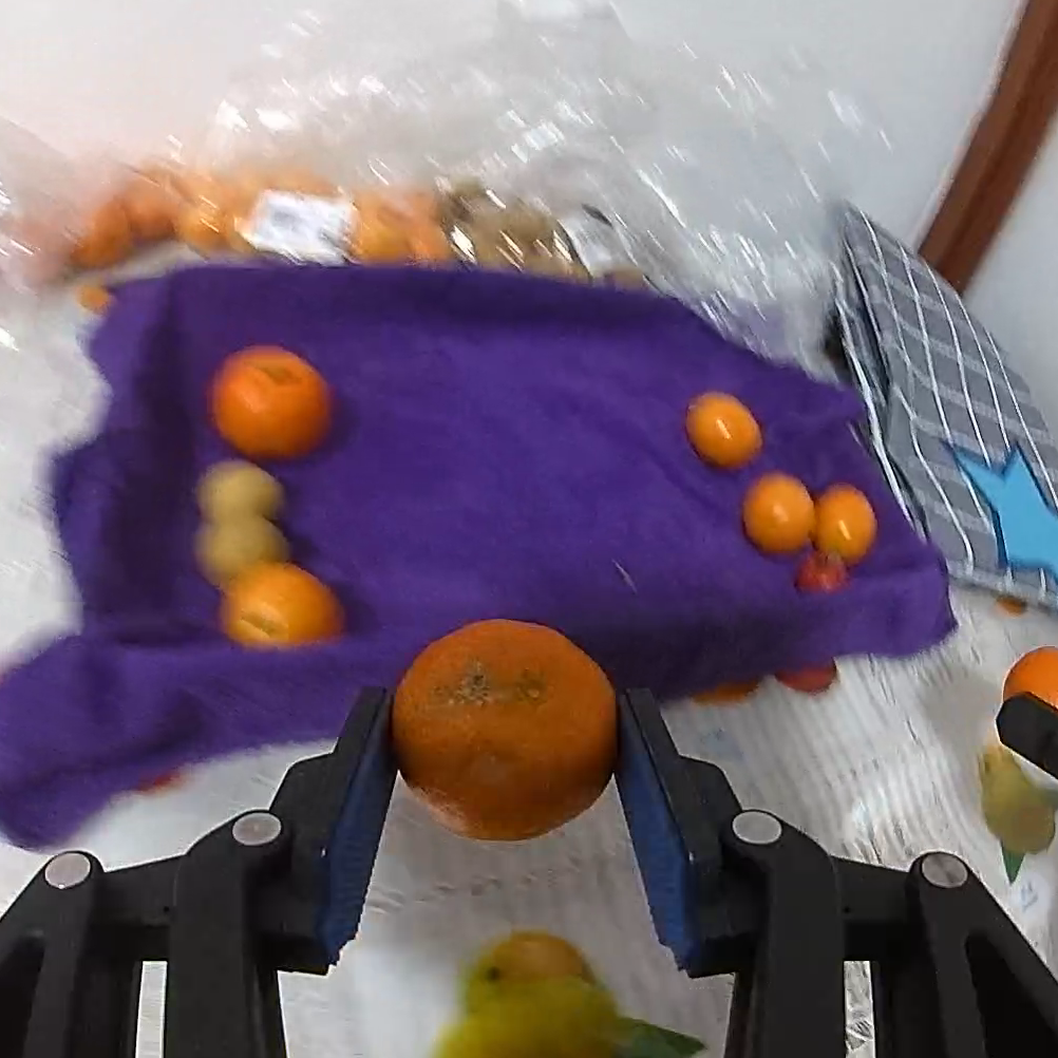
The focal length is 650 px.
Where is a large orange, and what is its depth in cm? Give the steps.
Position in the image: (499, 715)
Endpoints: (393, 730), (615, 730)
Size in pixels = 615 - 393 = 222 px
Real size: about 3.8 cm
Depth = focal length * real size / size in pixels = 650 * 3.8 / 222 = 11.1 cm
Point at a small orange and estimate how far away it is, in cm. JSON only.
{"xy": [270, 400], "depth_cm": 21.8}
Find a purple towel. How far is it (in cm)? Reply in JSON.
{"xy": [505, 463], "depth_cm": 26.9}
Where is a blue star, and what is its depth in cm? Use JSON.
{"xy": [1033, 539], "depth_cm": 32.1}
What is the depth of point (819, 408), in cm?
30.8
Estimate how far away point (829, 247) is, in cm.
32.5
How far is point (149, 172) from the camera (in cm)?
32.3
